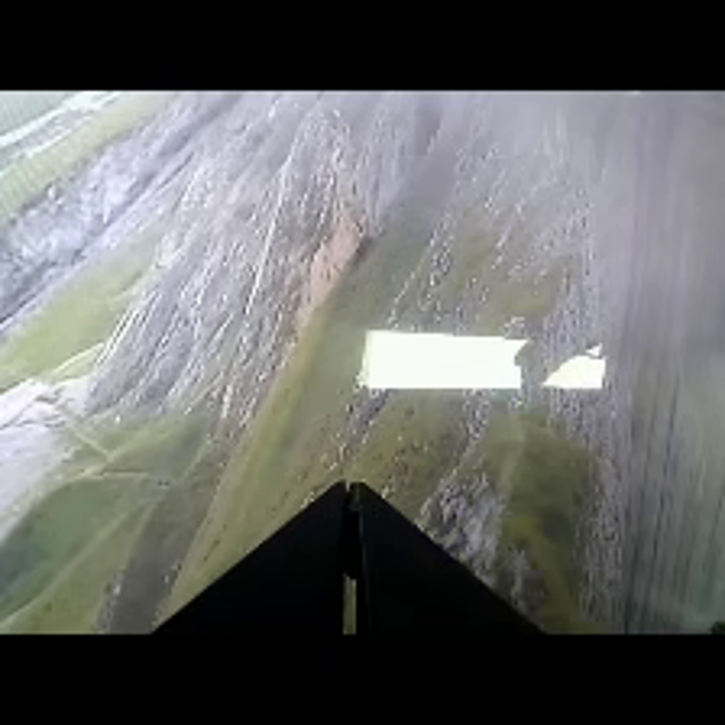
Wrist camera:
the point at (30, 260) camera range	12 in.
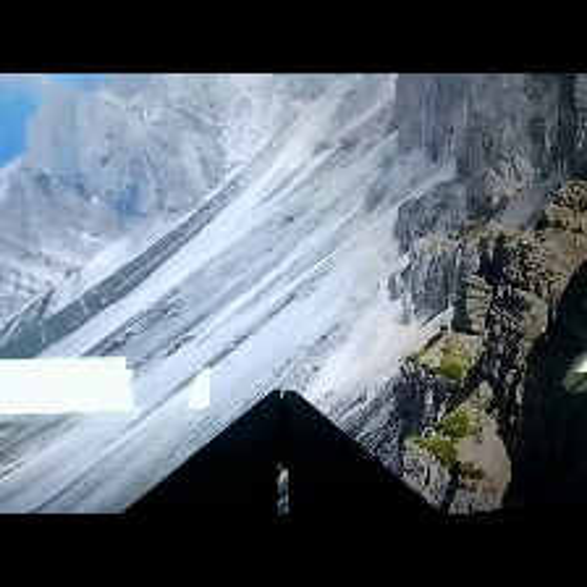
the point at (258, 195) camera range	17 in.
